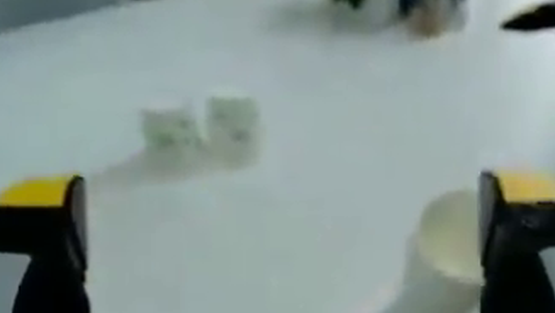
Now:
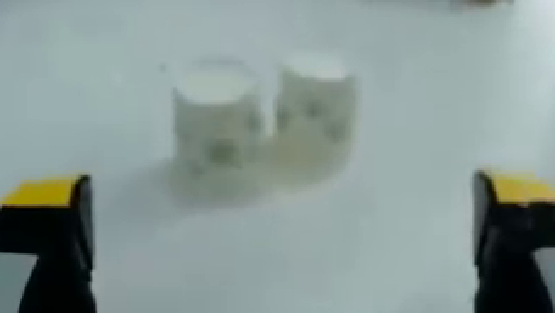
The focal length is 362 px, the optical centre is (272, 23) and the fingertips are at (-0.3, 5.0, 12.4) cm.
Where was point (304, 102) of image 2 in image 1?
[218, 116]
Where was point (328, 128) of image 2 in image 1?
[237, 134]
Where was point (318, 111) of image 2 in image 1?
[226, 121]
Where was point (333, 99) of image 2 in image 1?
[235, 112]
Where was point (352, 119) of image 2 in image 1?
[256, 129]
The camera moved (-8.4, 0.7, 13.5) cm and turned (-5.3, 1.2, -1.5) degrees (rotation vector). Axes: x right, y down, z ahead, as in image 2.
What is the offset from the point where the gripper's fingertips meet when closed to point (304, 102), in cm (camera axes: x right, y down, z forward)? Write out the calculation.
Match in image 1: (218, 116)
Lens distortion: small
Without the rotation = (218, 116) rotated by (5.3, -1.2, 1.5) degrees = (209, 80)
Shift in x = 209 - 304 = -95 px
Pixels from centre = 209 - 272 = -63 px
Depth = (focal length × move right - pixels from centre × move ahead) / shift = (362 × (-8.4) - (-63) × 13.5) / (-95) = (-3040.8 - (-850.5)) / (-95) = -2190.3 / (-95) = 23.1 cm
Right of the camera = (x - centre x) × depth / focal length = (304 - 272) × 23.1 / 362 = 2.0 cm
Down from the camera = (y - centre y) × depth / focal length = (102 - 23) × 23.1 / 362 = 5.0 cm
Offset = (right, down, depth) - fingertips = (2.0, 5.0, 23.1) - (-0.3, 5.0, 12.4) = (2.3, 0.0, 10.7) cm
Would closing now pinch that exact spot? no
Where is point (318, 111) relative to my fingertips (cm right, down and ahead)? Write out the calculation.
Match in image 1: (226, 121)
Lens distortion: small
Without the rotation = (226, 121) rotated by (5.3, -1.2, 1.5) degrees = (217, 85)
Shift in x = 217 - 318 = -101 px
Pixels from centre = 217 - 272 = -55 px
Depth = (focal length × move right - pixels from centre × move ahead) / shift = (362 × (-8.4) - (-55) × 13.5) / (-101) = (-3040.8 - (-742.5)) / (-101) = -2298.3 / (-101) = 22.8 cm
Right of the camera = (x - centre x) × depth / focal length = (318 - 272) × 22.8 / 362 = 2.9 cm
Down from the camera = (y - centre y) × depth / focal length = (111 - 23) × 22.8 / 362 = 5.5 cm
Offset = (right, down, depth) - fingertips = (2.9, 5.5, 22.8) - (-0.3, 5.0, 12.4) = (3.2, 0.5, 10.4) cm
Would closing now pinch that exact spot? no
